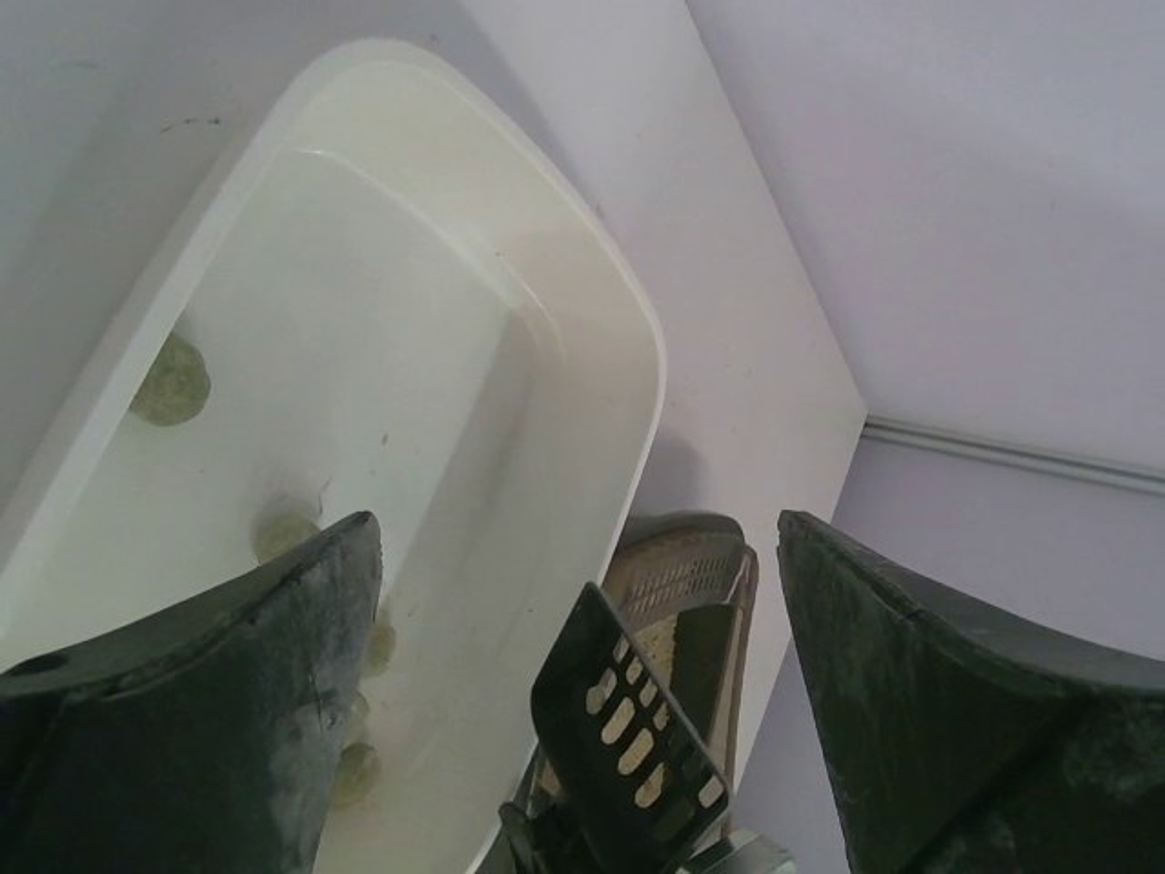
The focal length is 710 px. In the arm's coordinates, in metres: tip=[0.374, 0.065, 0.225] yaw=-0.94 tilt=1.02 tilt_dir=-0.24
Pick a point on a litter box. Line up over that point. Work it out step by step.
Litter box: at (423, 328)
Where the gripper would land: (171, 394)
Gap right in the image ≈ 0.130 m
Gap up in the image ≈ 0.009 m
Image right, in the arm's axes = (cos(yaw), sin(yaw)) = (cos(-0.94), sin(-0.94)) = (0.590, -0.808)
Image up, in the arm's axes = (-sin(yaw), cos(yaw)) = (0.808, 0.590)
Move = gap right × image right + gap up × image up = 0.130 × (0.590, -0.808) + 0.009 × (0.808, 0.590) = (0.084, -0.100) m
Target = tip + move = (0.374, 0.065) + (0.084, -0.100) = (0.458, -0.035) m
Distance to move = √(0.084² + (-0.100)²) = 0.131 m
Lined up before the move (within 0.02 m)? 0.131 ≥ 0.02, so no
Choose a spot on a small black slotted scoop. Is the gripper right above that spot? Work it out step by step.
Small black slotted scoop: at (645, 791)
Where the gripper would land: (171, 394)
Gap right in the image ≈ 0.075 m
Gap up in the image ≈ -0.144 m
Image right, in the arm's axes = (cos(yaw), sin(yaw)) = (cos(-0.94), sin(-0.94)) = (0.590, -0.808)
Image up, in the arm's axes = (-sin(yaw), cos(yaw)) = (0.808, 0.590)
Move = gap right × image right + gap up × image up = 0.075 × (0.590, -0.808) + (-0.144) × (0.808, 0.590) = (-0.072, -0.146) m
Target = tip + move = (0.374, 0.065) + (-0.072, -0.146) = (0.302, -0.081) m
Distance to move = √((-0.072)² + (-0.146)²) = 0.163 m
Lined up (within 0.02 m)? 0.163 ≥ 0.02, so no
